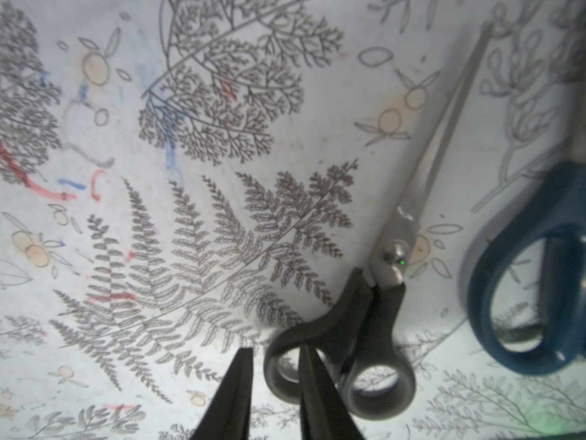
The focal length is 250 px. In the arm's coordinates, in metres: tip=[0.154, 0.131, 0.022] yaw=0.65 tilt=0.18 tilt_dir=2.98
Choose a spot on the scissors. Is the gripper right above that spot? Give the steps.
Scissors: at (350, 333)
Going straight down, the gripper lands at: (279, 338)
Offset right in the image ≈ 0.027 m
Offset up in the image ≈ 0.008 m
Image right, in the arm's axes = (cos(yaw), sin(yaw)) = (cos(0.65), sin(0.65)) = (0.796, 0.605)
Image up, in the arm's axes = (-sin(yaw), cos(yaw)) = (-0.605, 0.796)
Move = offset right × image right + offset up × image up = 0.027 × (0.796, 0.605) + 0.008 × (-0.605, 0.796) = (0.017, 0.023) m
New position = tip + move = (0.154, 0.131) + (0.017, 0.023) = (0.171, 0.154) m
Distance to move = √(0.017² + 0.023²) = 0.029 m
Lined up (within 0.02 m)? 0.029 ≥ 0.02, so no
